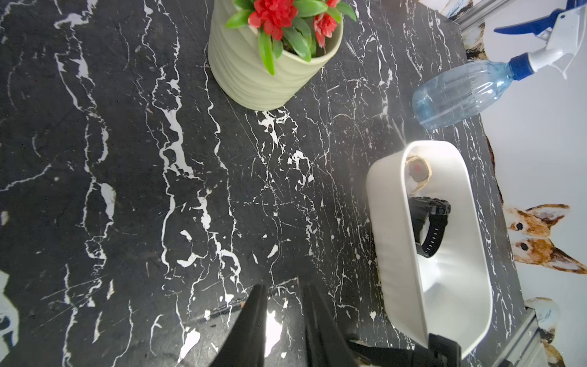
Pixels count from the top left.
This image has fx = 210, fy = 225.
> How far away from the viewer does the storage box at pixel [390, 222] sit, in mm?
248mm.
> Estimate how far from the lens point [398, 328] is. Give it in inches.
10.2in.
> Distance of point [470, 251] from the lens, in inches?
11.9in.
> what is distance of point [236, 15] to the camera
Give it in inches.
5.1in.
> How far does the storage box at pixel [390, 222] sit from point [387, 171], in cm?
5.8cm.
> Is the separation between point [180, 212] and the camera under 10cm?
No.
